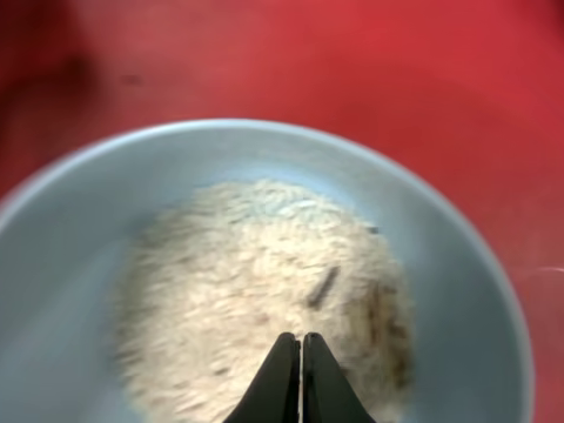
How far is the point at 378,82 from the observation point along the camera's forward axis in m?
0.110

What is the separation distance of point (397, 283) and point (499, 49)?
0.074 meters

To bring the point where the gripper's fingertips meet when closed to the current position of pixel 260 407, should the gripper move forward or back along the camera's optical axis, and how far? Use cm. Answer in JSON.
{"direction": "back", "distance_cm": 3.5}

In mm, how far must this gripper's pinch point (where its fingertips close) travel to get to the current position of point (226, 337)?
26

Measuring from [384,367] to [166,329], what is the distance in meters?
0.065

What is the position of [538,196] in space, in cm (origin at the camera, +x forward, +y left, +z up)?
(11.6, -8.1, 0.5)

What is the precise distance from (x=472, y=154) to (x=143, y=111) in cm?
9.9

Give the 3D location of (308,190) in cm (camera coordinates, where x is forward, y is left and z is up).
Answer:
(10.8, -0.8, 0.6)

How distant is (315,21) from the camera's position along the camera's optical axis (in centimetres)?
10.6

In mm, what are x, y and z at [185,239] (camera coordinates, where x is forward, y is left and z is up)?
(111, 28, -8)

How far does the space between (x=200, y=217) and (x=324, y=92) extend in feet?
0.167

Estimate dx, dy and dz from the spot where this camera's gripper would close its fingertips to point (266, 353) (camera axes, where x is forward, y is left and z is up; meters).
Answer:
(0.016, 0.009, -0.006)

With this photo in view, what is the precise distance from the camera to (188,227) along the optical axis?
0.110 meters

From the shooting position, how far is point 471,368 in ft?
0.350

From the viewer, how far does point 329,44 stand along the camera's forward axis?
108 mm

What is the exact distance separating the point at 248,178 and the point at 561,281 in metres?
0.108

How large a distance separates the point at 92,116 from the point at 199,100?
3.1cm

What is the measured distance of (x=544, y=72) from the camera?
10.8 cm

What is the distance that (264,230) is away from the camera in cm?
10.9

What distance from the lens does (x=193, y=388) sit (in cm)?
11.2

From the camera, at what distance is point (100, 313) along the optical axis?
11.0 centimetres

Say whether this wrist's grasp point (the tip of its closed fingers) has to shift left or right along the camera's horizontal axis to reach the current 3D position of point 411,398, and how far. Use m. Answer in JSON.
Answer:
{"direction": "right", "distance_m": 0.035}
